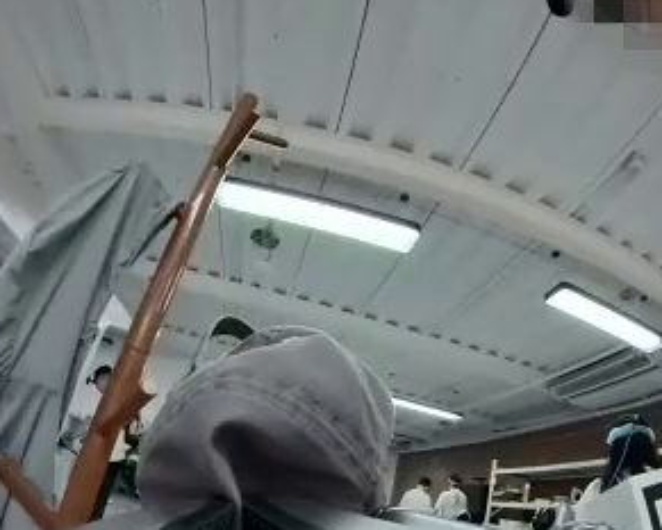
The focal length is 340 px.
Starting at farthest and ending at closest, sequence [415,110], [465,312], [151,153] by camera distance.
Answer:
1. [465,312]
2. [151,153]
3. [415,110]

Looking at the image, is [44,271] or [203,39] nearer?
[44,271]

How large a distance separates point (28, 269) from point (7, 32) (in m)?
2.39

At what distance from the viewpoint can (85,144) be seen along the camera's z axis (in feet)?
6.95

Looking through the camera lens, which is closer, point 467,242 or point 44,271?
point 44,271

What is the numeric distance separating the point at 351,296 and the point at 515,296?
55.79 inches

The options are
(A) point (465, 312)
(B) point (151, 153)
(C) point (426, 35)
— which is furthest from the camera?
(A) point (465, 312)

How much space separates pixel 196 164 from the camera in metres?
2.25

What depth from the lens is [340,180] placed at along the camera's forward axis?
2.20m

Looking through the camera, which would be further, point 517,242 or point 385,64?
point 517,242

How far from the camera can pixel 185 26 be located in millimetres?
1484

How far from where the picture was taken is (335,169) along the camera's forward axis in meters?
1.94

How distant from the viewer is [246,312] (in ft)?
12.63

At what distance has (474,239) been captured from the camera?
2.42m

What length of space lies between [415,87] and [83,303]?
5.870 ft

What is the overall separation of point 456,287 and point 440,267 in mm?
302

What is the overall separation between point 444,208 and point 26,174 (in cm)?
332.0

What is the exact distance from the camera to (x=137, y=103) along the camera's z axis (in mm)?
1829

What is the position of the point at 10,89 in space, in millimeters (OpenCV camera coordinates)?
(-1976, -1284, 1547)

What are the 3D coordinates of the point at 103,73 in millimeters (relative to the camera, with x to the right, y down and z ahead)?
(-1277, -1228, 1682)

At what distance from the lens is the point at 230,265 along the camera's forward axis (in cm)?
321.1

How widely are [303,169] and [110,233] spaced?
190.4 cm

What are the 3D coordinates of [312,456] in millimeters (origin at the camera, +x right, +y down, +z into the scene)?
(-4, 63, 104)
